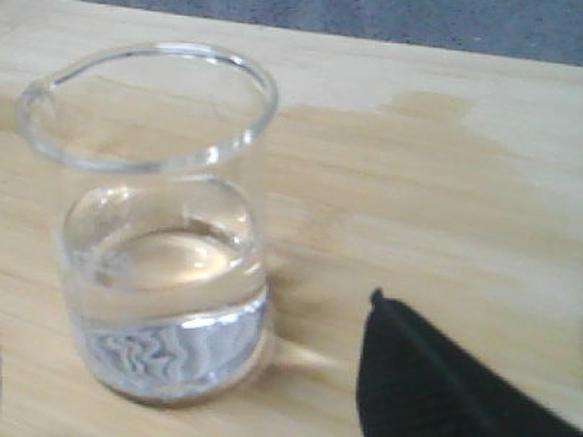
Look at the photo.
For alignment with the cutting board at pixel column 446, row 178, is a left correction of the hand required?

nope

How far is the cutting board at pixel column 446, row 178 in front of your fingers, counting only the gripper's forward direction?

The gripper's remaining advance to be level with the cutting board at pixel column 446, row 178 is 9.2 centimetres.

